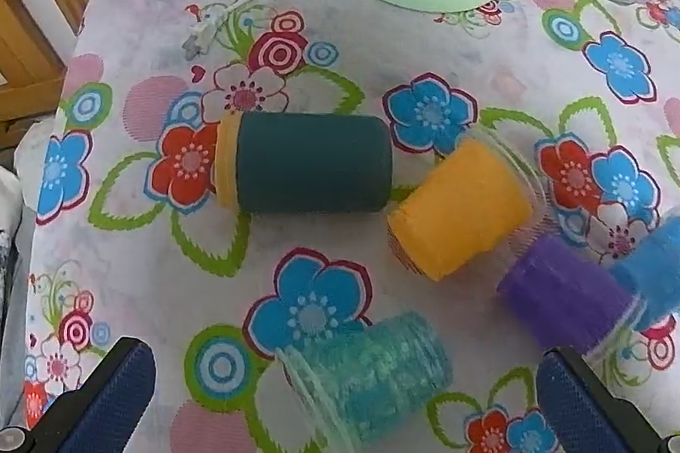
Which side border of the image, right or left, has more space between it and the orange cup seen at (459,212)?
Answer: Left.
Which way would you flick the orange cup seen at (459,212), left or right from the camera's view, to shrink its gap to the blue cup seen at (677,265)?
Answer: Right.
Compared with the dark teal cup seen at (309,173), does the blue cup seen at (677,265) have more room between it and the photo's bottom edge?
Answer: No.
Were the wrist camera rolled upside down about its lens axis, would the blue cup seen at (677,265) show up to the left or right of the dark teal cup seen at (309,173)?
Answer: Left.
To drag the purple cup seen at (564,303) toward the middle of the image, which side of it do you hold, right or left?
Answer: Left.
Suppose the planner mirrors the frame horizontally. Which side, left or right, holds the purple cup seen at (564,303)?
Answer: Left.
